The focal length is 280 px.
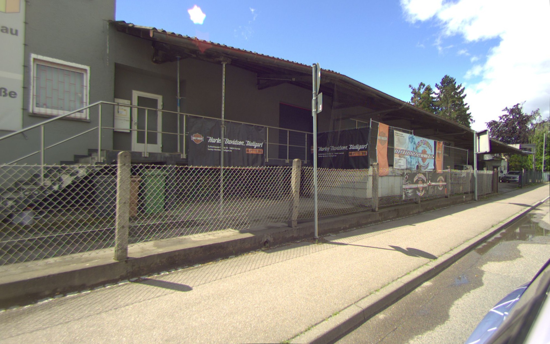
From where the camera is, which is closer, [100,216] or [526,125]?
[100,216]

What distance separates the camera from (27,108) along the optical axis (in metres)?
6.81

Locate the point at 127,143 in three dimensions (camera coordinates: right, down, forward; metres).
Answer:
(-4.44, -0.75, 8.77)

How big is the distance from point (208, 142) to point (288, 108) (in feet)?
19.5

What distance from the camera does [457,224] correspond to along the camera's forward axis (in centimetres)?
739

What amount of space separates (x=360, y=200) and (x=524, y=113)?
2950 inches

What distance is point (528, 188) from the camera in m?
23.2

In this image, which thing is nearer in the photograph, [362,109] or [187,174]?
[187,174]

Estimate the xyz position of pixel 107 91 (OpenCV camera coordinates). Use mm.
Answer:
(-4587, -2080, 7955)

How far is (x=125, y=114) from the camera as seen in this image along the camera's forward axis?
8614mm

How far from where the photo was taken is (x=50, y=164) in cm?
709

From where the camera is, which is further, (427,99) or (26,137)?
(427,99)

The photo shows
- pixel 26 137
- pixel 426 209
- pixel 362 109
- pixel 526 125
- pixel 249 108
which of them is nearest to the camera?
pixel 26 137

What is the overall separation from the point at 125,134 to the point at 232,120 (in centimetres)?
371

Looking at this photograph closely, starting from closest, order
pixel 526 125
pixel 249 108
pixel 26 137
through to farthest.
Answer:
pixel 26 137 → pixel 249 108 → pixel 526 125

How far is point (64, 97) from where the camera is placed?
749 cm

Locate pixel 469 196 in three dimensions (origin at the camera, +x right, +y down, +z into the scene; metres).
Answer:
(9.21, 1.25, 13.20)

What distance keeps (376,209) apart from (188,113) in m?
5.63

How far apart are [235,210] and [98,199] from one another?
320 cm

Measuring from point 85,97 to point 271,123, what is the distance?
21.9 ft

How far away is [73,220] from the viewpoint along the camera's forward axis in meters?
5.97

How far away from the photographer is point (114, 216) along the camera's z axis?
6518 millimetres

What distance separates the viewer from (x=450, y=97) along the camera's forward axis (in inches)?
2430
